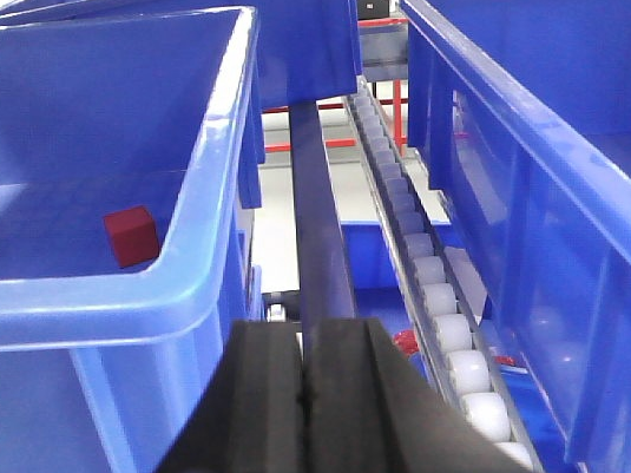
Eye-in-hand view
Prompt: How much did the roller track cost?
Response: The photo can't show its price.

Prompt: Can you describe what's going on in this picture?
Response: The camera looks between large blue plastic bins, with a small cube resting in the one on the left. A dark bar and a metal track of pale rollers run away from the camera between the bins. Dark gripper fingers reach in from the bottom edge.

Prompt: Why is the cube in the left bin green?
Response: It isn't green; it's red.

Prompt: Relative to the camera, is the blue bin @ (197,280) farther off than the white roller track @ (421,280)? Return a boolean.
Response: False

